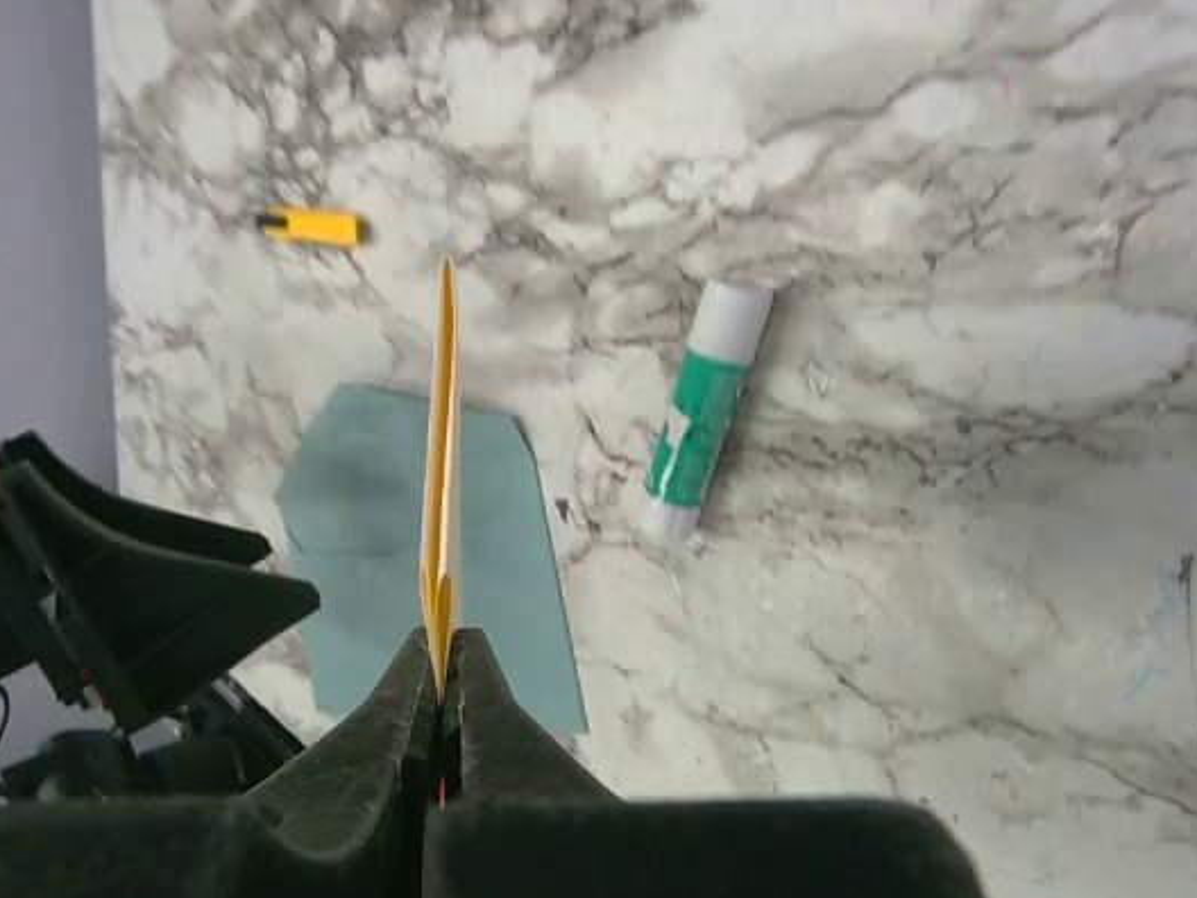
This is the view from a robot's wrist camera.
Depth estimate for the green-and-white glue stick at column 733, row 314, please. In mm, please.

I'd say 252 mm.

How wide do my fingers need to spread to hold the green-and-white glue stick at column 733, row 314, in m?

The green-and-white glue stick at column 733, row 314: about 0.018 m.

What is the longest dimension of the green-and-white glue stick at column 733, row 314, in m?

Looks like 0.079 m.

